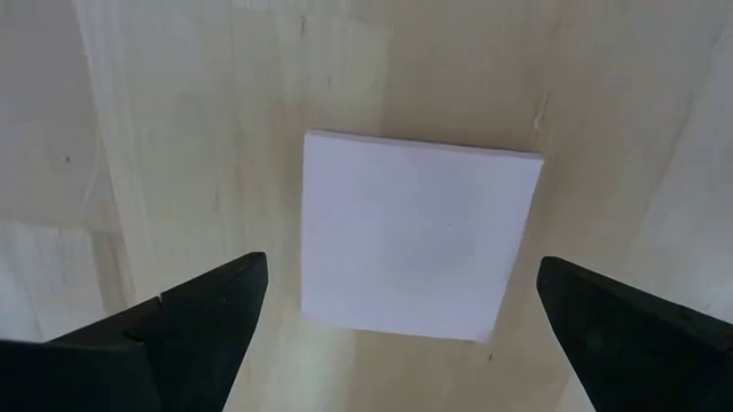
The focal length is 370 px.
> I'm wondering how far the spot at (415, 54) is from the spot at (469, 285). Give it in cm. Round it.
In the real scene, the spot at (469, 285) and the spot at (415, 54) are separated by 9 cm, point to point.
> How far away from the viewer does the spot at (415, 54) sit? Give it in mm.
Relative to the camera, the spot at (415, 54) sits at a depth of 111 mm.
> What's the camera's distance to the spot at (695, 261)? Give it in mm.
The spot at (695, 261) sits 135 mm from the camera.
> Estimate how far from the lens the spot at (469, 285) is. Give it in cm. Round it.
Along the camera's viewing axis, the spot at (469, 285) is 14 cm out.
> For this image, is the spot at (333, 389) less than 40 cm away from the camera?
yes
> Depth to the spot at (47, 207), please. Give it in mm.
Measured from the camera, the spot at (47, 207) is 138 mm away.
